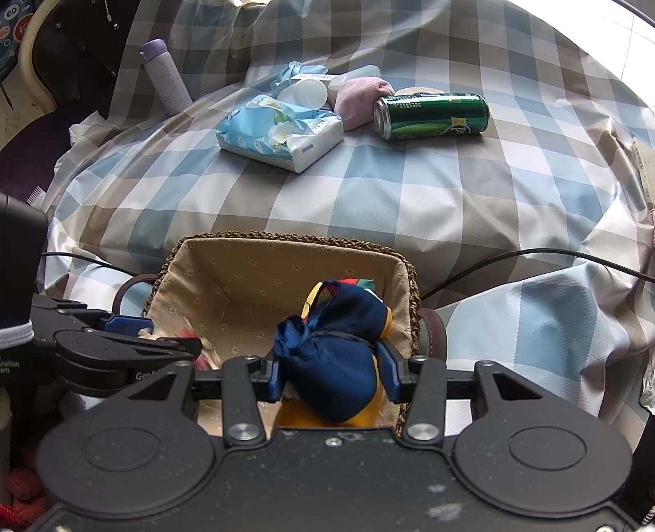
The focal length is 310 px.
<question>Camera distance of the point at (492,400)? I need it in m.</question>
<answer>0.070</answer>
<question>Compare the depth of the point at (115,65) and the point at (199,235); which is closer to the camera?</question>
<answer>point at (199,235)</answer>
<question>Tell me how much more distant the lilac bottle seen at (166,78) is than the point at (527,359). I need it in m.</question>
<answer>0.310</answer>
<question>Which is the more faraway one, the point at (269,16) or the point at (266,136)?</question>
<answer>point at (269,16)</answer>
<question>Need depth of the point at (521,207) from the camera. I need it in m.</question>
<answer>0.264</answer>
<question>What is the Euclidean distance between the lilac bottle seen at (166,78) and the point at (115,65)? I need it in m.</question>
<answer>0.209</answer>
